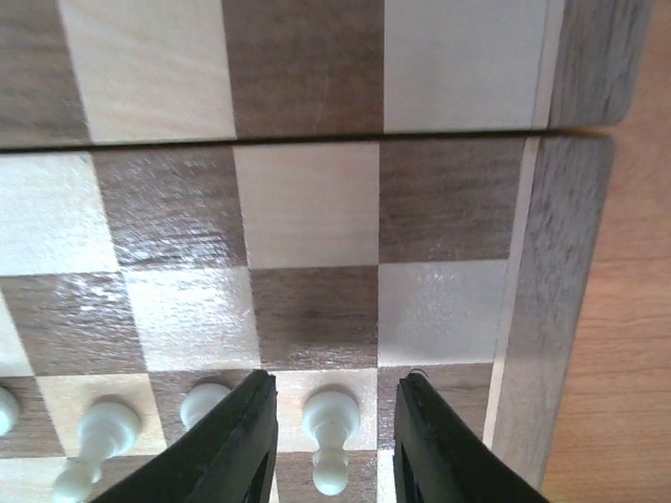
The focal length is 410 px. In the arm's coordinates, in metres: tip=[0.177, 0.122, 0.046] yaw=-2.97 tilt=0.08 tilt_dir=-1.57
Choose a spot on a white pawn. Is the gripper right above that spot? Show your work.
White pawn: at (331, 419)
Where the gripper would land: (340, 361)
Error right in the image ≈ -0.002 m
Error up in the image ≈ -0.014 m
Image right, in the arm's axes = (cos(yaw), sin(yaw)) = (cos(-2.97), sin(-2.97)) = (-0.985, -0.171)
Image up, in the arm's axes = (-sin(yaw), cos(yaw)) = (0.171, -0.985)
Move = error right × image right + error up × image up = -0.002 × (-0.985, -0.171) + (-0.014) × (0.171, -0.985) = (0.000, 0.014) m
Goal = tip + move = (0.177, 0.122) + (0.000, 0.014) = (0.177, 0.136) m
Length of the move = √(0.000² + 0.014²) = 0.014 m
Lined up (within 0.02 m)? 0.014 < 0.02, so yes
